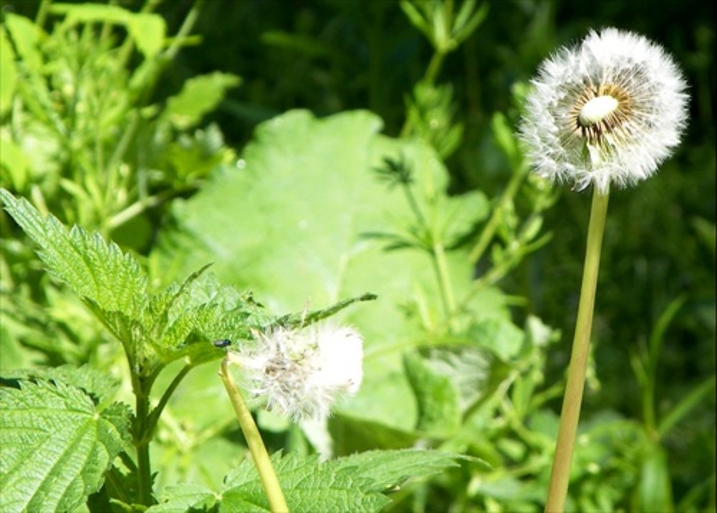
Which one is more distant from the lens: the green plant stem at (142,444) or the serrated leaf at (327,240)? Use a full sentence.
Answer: In terms of distance to the camera, between the green plant stem at (142,444) and the serrated leaf at (327,240) the larger belongs to the serrated leaf.
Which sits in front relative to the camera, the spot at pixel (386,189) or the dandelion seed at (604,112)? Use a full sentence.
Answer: Measured from the camera, the closer of the spot at pixel (386,189) and the dandelion seed at (604,112) is the dandelion seed at (604,112).
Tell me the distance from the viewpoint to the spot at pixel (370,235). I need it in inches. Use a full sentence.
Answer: The spot at pixel (370,235) lies at roughly 29.5 inches from the camera.
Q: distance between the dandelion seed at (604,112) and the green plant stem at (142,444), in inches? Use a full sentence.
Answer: Measured point to point, the dandelion seed at (604,112) and the green plant stem at (142,444) are 5.4 inches apart.
